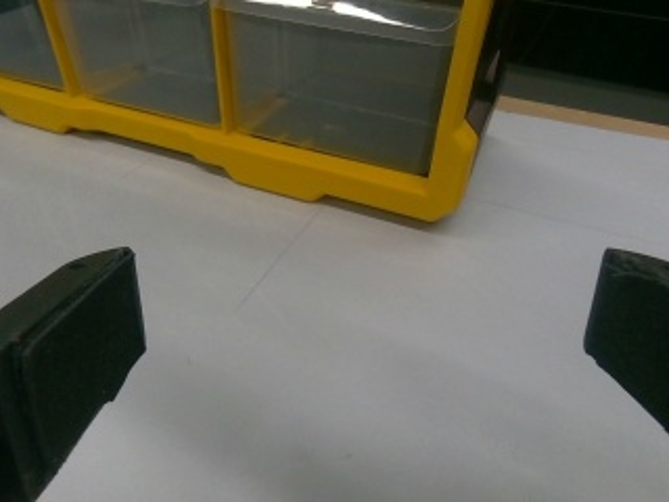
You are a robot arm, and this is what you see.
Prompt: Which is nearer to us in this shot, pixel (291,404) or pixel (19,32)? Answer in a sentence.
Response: Pixel (291,404) is closest.

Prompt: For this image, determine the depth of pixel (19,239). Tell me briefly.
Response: 21.8 cm.

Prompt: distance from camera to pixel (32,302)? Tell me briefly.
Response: 6.7 cm or so.

